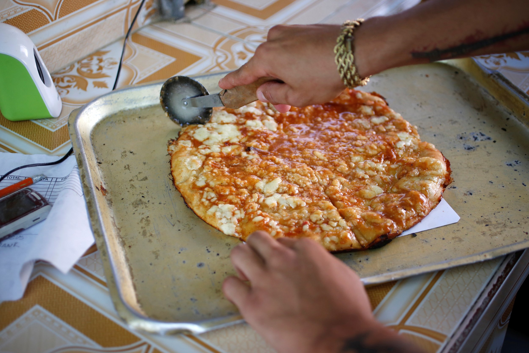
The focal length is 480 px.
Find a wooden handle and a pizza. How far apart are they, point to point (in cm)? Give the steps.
Wooden handle: at (242, 93), depth ≈ 57.9 cm
Pizza: at (309, 172), depth ≈ 58.4 cm
Offset in the image plane ≈ 12.4 cm
Depth offset = 58.4 - 57.9 = 0.5 cm
Straight-line distance = √(offset in the image plane² + depth offset²) = √(12.4² + 0.5²) = 12.4 cm
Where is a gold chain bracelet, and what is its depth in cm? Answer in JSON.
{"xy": [348, 55], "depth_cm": 49.4}
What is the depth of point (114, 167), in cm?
60.9
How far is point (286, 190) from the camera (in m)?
0.56
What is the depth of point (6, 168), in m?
0.60
